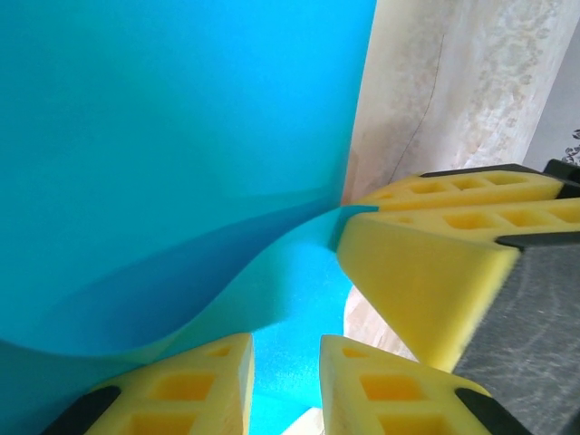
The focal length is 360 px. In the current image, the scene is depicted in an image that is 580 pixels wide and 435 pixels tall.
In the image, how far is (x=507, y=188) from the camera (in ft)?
0.300

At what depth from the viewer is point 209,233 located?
2.88 inches

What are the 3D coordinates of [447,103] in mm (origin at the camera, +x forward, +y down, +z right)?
(157, -52, 72)

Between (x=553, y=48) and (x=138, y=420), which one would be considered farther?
(x=553, y=48)

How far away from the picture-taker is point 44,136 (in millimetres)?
46

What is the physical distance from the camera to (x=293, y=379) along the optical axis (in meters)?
0.120

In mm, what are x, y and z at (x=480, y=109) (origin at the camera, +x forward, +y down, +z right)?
(204, -64, 113)

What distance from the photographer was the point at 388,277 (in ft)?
0.273

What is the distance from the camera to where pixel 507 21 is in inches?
7.26

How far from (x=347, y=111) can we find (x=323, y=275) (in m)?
0.046

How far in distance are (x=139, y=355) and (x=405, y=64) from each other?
0.111 m

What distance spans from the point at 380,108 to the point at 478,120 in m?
0.132

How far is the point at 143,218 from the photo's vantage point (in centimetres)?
6.1

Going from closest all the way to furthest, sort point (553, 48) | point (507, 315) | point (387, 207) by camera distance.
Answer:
1. point (507, 315)
2. point (387, 207)
3. point (553, 48)

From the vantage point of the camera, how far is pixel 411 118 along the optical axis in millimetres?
133

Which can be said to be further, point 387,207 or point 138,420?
point 387,207

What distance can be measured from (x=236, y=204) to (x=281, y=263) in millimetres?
22
